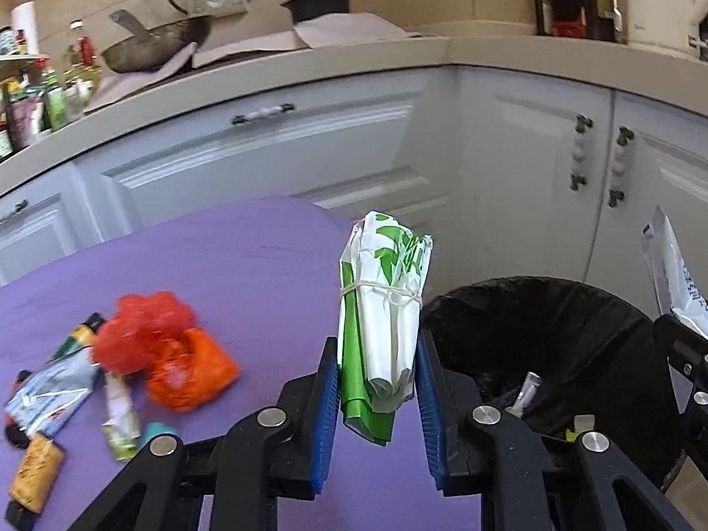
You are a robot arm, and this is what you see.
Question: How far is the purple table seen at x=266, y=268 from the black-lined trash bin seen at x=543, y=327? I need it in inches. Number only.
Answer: 11.2

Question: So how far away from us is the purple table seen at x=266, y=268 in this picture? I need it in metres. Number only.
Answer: 0.292

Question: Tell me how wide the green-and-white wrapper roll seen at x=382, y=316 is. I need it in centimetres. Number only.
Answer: 2.6

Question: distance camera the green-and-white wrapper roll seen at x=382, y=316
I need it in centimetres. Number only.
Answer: 11.4

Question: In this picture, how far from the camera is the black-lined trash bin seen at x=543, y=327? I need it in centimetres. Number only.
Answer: 35.4

